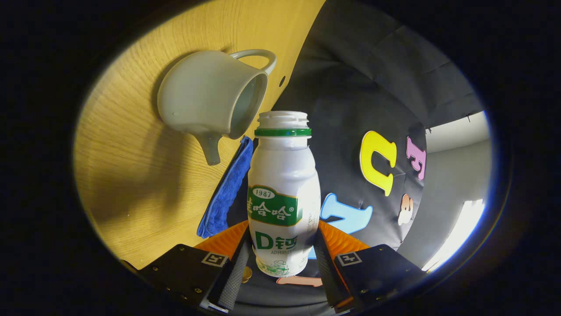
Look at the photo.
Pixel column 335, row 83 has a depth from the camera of 0.559 meters.
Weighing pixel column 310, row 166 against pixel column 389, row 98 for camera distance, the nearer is pixel column 310, row 166.
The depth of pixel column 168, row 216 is 0.149 meters.
